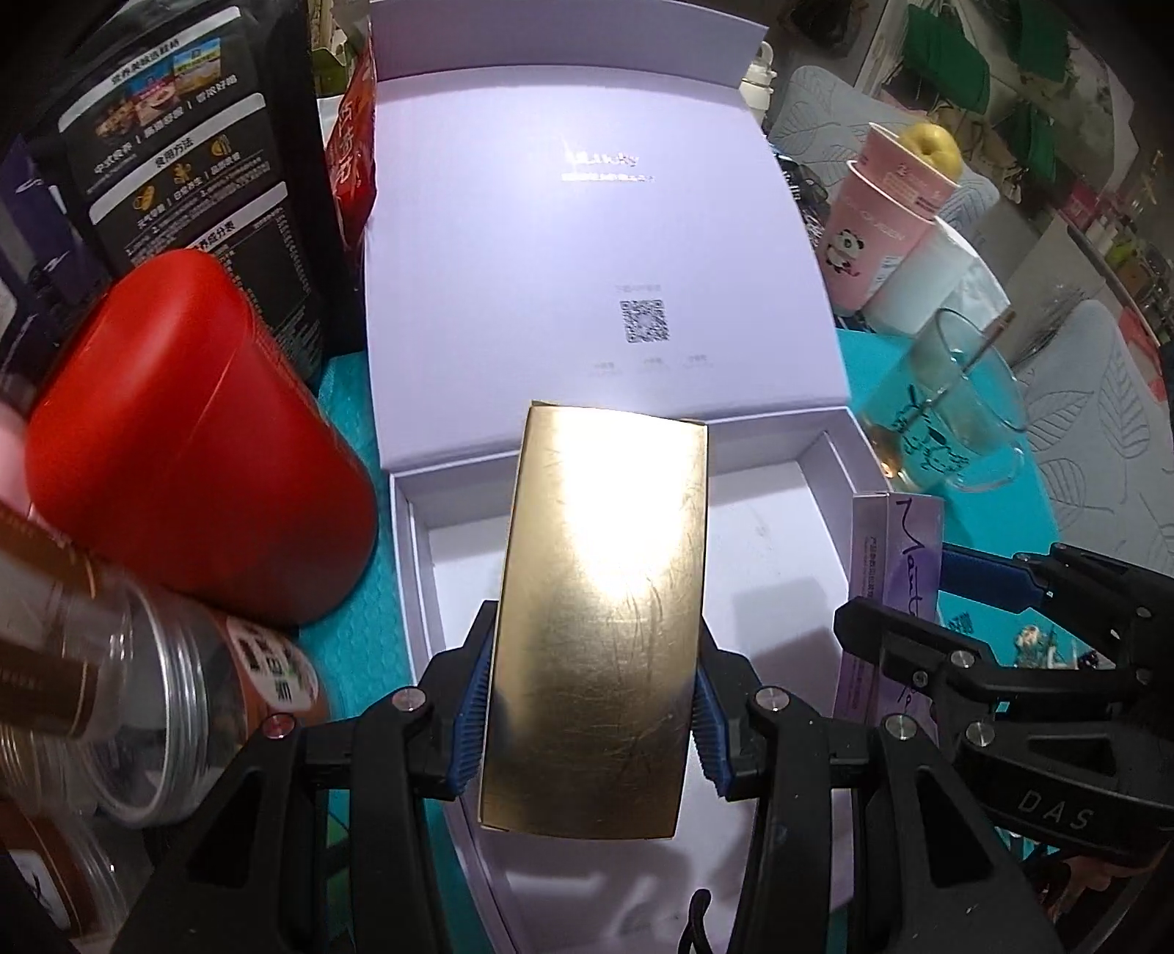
For my lab report, what is the width of the gold box at (605, 555)? Tell me briefly.
Just about 43mm.
Measure the straight-line distance from the red canister at (258, 494) to the gold box at (605, 555). Answer in a sentence.
My estimate is 110mm.
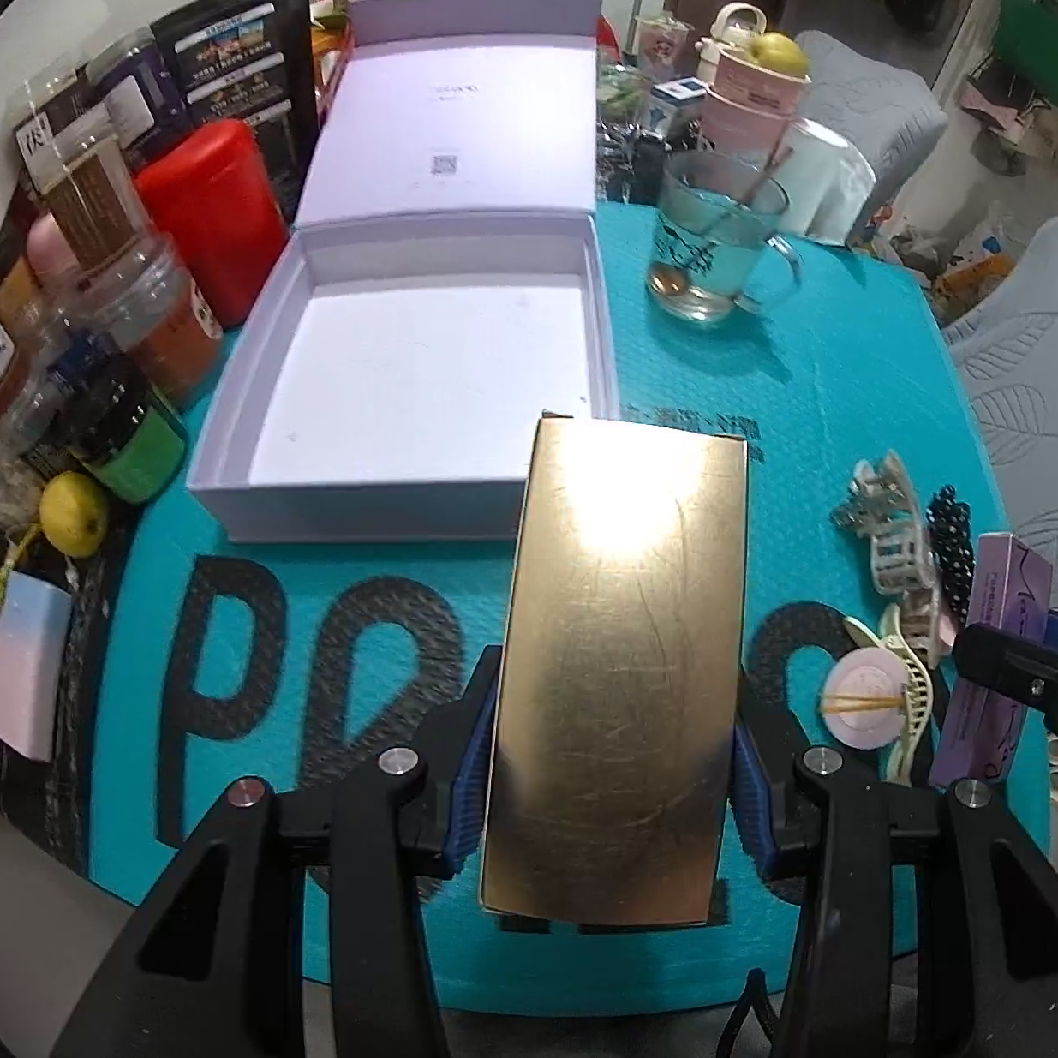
Measure the straight-line distance from the white box at (433, 306) to the red canister at (209, 197). Answer in a sentence.
My estimate is 191mm.
